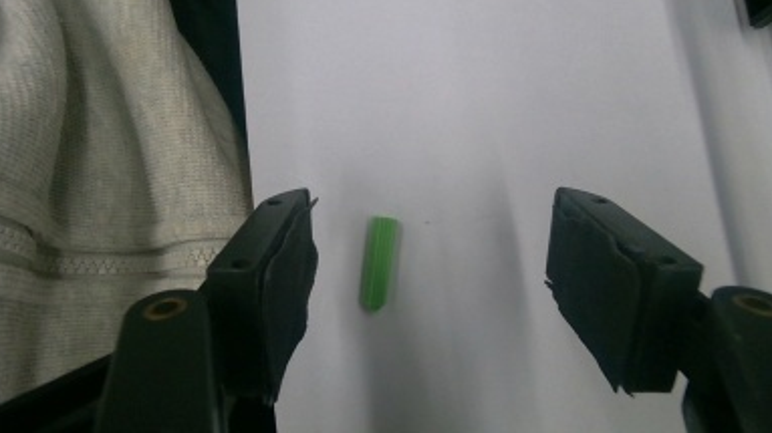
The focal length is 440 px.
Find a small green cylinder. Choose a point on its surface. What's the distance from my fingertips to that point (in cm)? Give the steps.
Where the fingertips would meet: at (429, 216), depth ≈ 11.2 cm
Small green cylinder: at (379, 262), depth ≈ 12.0 cm
Ahead = object depth - fingertip depth = 12.0 - 11.2 = 0.8 cm
Right of the fingertips ≈ -1.3 cm
Down from the fingertips ≈ 1.3 cm
Distance = √(ahead² + right² + down²) = √(0.8² + (-1.3)² + 1.3²) = 2.0 cm
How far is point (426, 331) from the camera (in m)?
0.12
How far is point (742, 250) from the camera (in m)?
0.12
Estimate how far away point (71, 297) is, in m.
0.15
